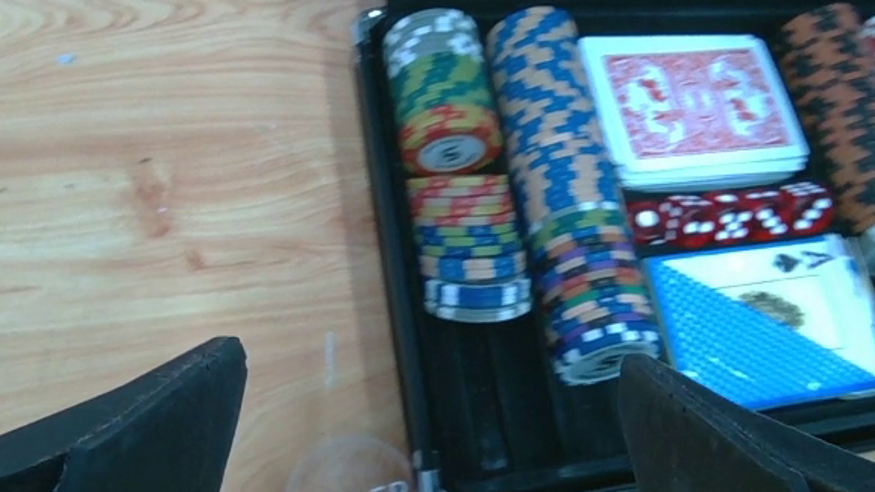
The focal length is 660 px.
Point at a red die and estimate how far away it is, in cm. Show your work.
Position in the image: (807, 199)
Edge pixels: (804, 181), (814, 232)
Apparent size = sqrt((814 - 804)^2 + (232 - 181)^2) = 52 px
Real size ≈ 2.2 cm
Distance = focal length * real size / apparent size = 660 * 2.2 / 52 = 27.9 cm
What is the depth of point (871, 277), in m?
0.28
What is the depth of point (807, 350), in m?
0.25
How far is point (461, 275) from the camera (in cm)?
22.9
